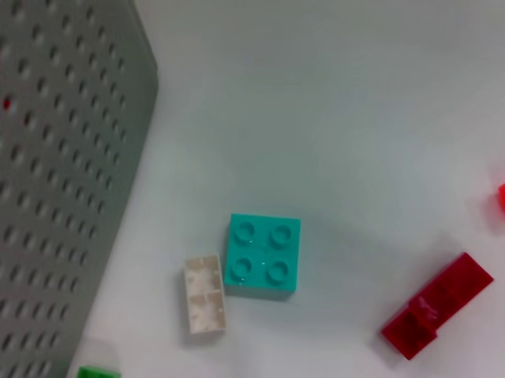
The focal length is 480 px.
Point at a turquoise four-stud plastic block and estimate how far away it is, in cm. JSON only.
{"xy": [262, 253], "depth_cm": 20.8}
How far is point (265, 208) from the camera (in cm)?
22.1
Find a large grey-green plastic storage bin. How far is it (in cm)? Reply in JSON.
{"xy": [55, 181], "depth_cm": 15.1}
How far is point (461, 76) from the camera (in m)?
0.233
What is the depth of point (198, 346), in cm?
20.7
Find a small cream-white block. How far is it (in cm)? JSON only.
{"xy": [206, 295], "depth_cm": 20.3}
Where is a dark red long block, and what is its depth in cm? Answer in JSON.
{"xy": [435, 305], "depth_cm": 19.7}
